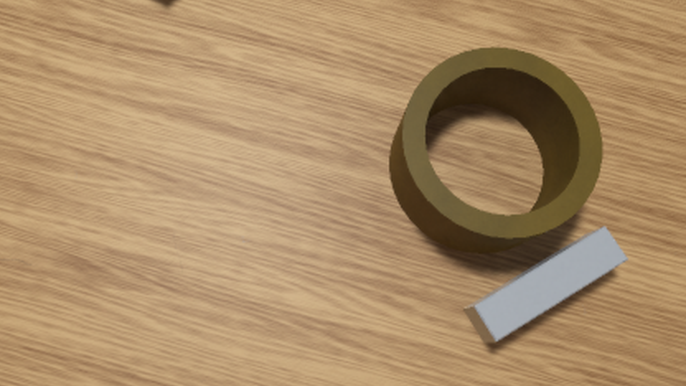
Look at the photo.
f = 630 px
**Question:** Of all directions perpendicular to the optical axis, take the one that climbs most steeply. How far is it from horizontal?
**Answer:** 15 deg

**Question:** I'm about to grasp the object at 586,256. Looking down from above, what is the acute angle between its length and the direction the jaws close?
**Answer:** 29 deg

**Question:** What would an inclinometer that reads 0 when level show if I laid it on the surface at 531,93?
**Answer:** 90 deg

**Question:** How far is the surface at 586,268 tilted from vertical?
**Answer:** 90 deg

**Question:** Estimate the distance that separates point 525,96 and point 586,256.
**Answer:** 8.9 centimeters

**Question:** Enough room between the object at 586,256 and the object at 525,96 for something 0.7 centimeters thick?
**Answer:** yes

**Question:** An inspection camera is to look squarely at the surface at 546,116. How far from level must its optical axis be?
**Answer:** 0 deg

